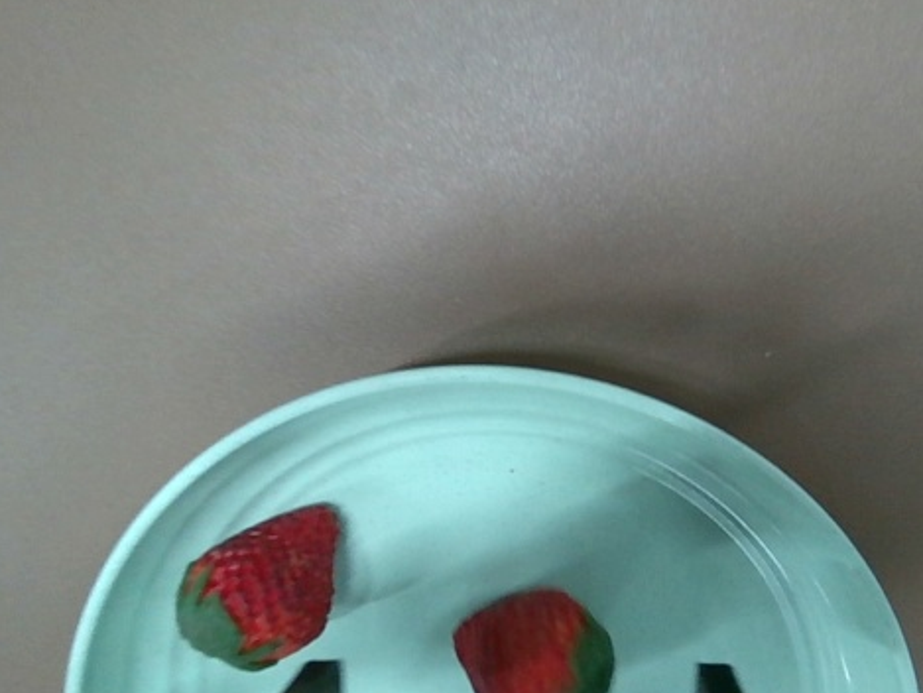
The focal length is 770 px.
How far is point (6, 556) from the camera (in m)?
0.19
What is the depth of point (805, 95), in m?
0.16
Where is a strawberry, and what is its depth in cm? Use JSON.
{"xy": [256, 593], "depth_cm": 16.1}
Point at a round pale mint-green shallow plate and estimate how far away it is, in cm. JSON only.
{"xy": [485, 483], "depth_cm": 18.1}
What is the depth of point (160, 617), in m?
0.18
